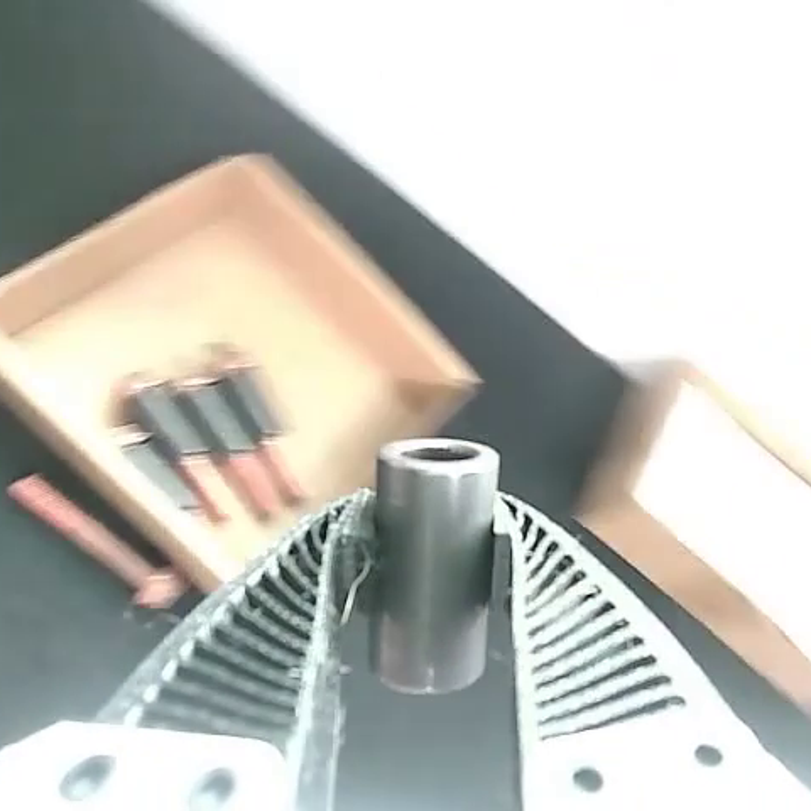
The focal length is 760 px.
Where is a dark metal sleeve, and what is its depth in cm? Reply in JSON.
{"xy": [433, 568], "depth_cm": 12.2}
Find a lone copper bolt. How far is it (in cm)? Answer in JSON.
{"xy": [83, 533], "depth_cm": 31.6}
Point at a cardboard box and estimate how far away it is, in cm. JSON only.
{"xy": [342, 288], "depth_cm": 39.4}
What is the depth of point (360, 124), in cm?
46.5
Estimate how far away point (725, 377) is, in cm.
49.6
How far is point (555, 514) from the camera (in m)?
0.44
